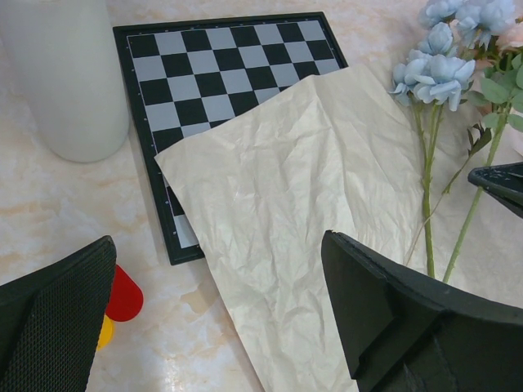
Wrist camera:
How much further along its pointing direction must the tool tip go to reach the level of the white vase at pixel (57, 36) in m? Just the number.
0.157

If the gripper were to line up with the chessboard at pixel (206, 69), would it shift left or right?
left

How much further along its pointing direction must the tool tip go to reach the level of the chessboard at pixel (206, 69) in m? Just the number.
0.343

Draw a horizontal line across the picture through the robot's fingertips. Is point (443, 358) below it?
yes

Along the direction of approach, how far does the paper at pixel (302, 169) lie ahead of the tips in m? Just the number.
0.206

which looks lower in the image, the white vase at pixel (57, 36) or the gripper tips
the gripper tips

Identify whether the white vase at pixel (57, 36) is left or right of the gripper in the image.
left

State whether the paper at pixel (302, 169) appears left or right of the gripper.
right

